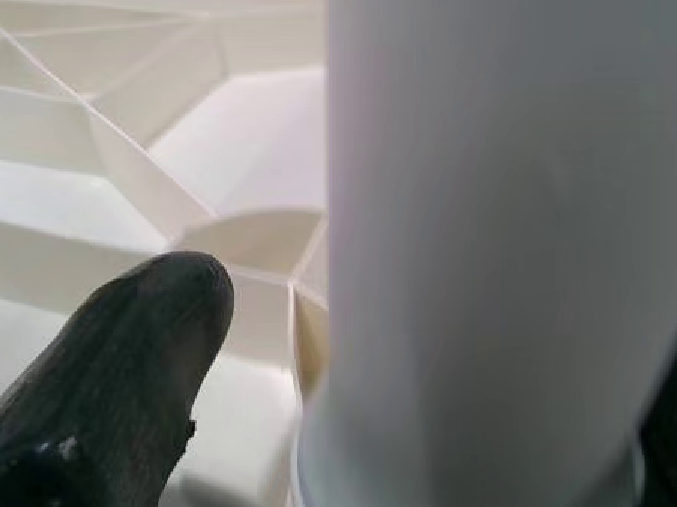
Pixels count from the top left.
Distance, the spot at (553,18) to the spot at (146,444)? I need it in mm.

approx. 60mm

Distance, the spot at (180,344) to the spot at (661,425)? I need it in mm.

approx. 58mm

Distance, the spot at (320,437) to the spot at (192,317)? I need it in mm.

approx. 25mm

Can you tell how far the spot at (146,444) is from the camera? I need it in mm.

approx. 70mm

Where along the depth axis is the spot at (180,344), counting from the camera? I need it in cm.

approx. 7.9cm

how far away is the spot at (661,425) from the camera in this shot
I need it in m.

approx. 0.069m

